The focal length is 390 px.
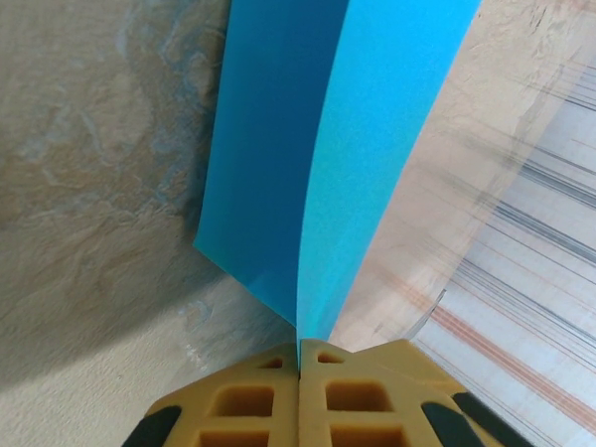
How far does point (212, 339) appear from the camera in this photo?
11.7 cm

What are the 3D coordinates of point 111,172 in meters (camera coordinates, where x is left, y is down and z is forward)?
(0.029, -0.008, 0.060)

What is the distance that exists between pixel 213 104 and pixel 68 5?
27 mm

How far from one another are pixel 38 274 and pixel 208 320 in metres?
0.054

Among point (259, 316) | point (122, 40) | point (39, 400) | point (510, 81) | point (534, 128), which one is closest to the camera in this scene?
point (122, 40)

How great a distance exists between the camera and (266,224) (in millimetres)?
71

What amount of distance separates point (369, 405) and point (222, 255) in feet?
0.133

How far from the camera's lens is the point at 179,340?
10.3 cm

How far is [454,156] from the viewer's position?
0.715 feet

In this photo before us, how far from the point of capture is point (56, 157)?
5.2 cm

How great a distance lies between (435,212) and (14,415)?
0.244 meters

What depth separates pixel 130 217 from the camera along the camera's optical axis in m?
0.068

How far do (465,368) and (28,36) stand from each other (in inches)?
31.50

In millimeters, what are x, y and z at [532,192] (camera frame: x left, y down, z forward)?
(-352, -47, 578)

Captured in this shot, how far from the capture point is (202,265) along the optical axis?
0.092m

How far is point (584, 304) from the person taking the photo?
57.3 cm

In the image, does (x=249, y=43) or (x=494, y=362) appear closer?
(x=249, y=43)

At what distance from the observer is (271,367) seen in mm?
80

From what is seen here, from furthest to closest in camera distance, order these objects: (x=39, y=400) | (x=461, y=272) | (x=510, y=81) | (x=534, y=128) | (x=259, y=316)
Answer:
1. (x=461, y=272)
2. (x=534, y=128)
3. (x=510, y=81)
4. (x=259, y=316)
5. (x=39, y=400)

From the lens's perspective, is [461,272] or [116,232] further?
[461,272]

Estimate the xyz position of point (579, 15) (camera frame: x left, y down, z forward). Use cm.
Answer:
(-19.8, -14.6, 26.9)

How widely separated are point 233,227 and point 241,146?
16mm

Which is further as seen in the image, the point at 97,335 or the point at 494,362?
the point at 494,362
